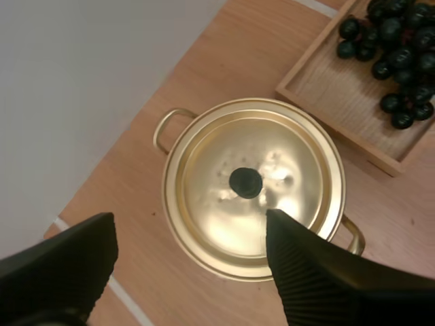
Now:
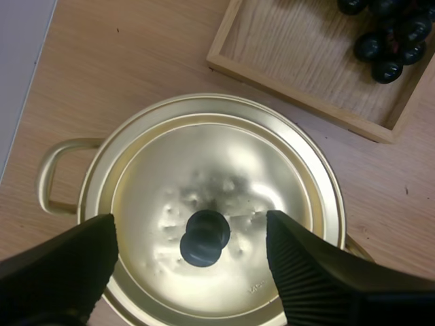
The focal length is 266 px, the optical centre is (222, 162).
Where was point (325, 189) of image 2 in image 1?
[334, 175]
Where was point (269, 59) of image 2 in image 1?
[318, 99]
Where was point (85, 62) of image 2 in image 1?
[196, 79]
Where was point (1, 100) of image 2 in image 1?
[142, 88]
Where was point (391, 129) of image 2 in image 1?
[400, 162]
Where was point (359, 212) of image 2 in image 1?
[367, 228]
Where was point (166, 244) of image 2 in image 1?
[217, 186]
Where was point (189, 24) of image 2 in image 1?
[269, 70]
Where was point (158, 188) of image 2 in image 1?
[223, 149]
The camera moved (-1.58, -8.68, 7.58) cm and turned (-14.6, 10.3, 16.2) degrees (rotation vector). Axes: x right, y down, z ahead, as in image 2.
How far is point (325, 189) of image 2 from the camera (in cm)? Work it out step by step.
Same point in image 1: (334, 175)
Lens distortion: small
Corrected for the turn = (334, 175) rotated by (14.6, -10.3, -16.2) degrees = (274, 84)
Disparity in y = 84 - 189 = -105 px
Pixels from centre = 84 - 162 = -78 px
Depth = (focal length * move down - pixels from centre * move ahead) / disparity = (266 * (-8.68) - (-78) * 7.58) / (-105) = (-2308.88 - (-591.24)) / (-105) = -1717.64 / (-105) = 16.4 cm
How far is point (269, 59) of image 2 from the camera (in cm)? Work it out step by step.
Same point in image 1: (318, 99)
Lens distortion: small
Corrected for the turn = (318, 99) rotated by (14.6, -10.3, -16.2) degrees = (242, 6)
Disparity in y = 6 - 59 = -53 px
Pixels from centre = 6 - 162 = -156 px
Depth = (focal length * move down - pixels from centre * move ahead) / disparity = (266 * (-8.68) - (-156) * 7.58) / (-53) = (-2308.88 - (-1182.48)) / (-53) = -1126.4 / (-53) = 21.3 cm
